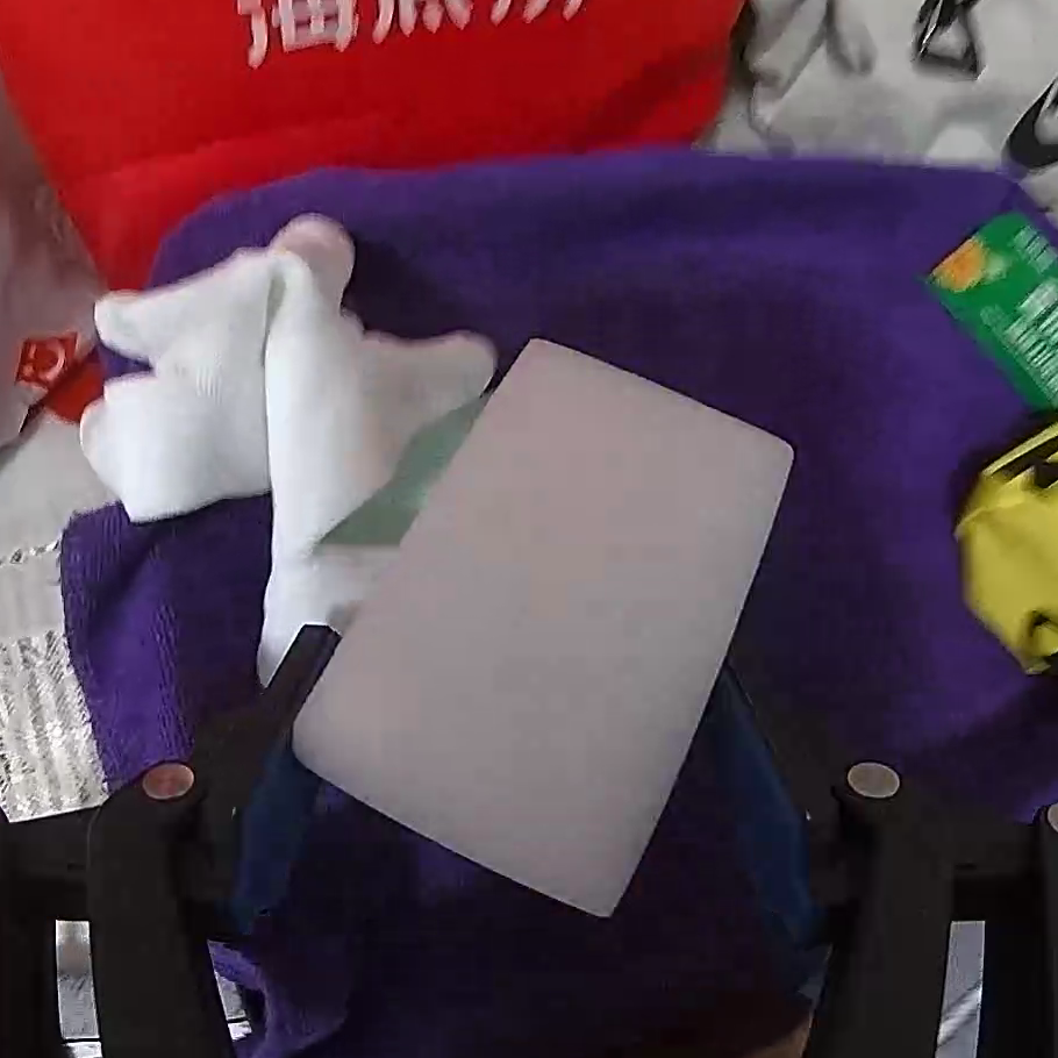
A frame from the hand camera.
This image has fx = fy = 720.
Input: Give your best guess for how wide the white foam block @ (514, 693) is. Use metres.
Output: It's about 0.049 m across.
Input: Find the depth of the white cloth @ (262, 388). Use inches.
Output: It's roughly 4.6 in from the lens.
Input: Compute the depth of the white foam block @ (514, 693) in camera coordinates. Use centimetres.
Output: Depth: 9.2 cm.
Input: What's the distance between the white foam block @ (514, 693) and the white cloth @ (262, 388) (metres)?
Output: It comes to 0.066 m.
